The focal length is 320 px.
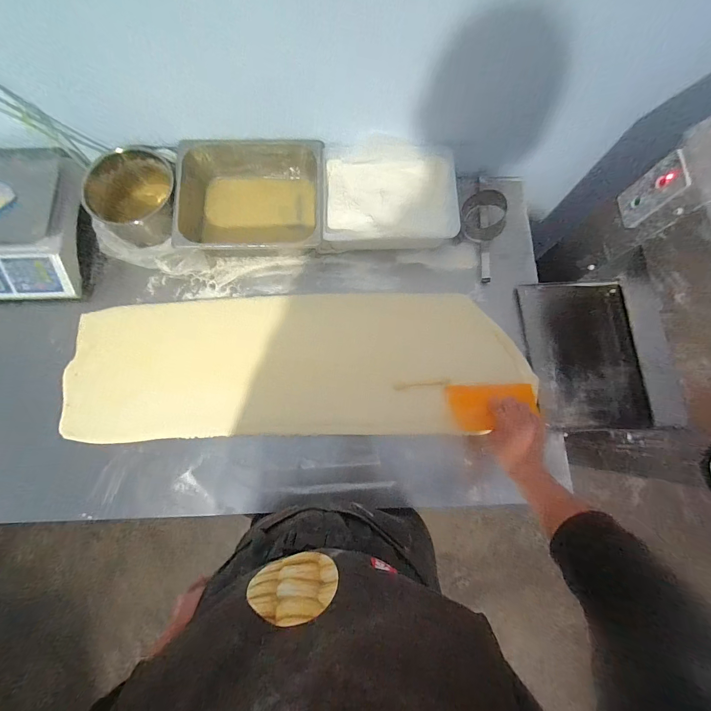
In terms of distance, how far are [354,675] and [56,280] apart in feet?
3.054

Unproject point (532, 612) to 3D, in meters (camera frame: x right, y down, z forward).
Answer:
(0.686, 0.996, 1.260)

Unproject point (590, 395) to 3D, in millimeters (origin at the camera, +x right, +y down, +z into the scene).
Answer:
(527, 91, 728)

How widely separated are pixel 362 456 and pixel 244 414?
0.927 feet

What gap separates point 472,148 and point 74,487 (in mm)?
1183

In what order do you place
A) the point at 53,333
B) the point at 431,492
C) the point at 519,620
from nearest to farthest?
the point at 431,492, the point at 53,333, the point at 519,620

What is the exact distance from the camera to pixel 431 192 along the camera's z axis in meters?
0.745

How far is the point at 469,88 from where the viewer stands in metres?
0.649

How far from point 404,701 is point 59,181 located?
1.033 meters

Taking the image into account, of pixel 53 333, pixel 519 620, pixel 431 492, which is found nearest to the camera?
pixel 431 492

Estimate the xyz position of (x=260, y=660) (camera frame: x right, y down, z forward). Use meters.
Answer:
(-0.066, 0.212, 0.226)

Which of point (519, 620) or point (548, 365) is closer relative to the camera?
point (548, 365)

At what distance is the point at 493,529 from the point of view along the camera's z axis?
1.399m

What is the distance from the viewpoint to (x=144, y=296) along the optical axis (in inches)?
30.99

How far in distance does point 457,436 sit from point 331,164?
2.268 feet

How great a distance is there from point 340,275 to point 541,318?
48.9 centimetres

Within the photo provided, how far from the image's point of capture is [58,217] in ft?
2.334

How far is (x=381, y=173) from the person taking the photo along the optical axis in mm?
767

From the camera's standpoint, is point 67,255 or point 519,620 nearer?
point 67,255

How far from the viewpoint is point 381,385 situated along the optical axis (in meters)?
0.727

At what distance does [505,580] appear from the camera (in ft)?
4.389

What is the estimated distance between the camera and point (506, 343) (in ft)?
2.442
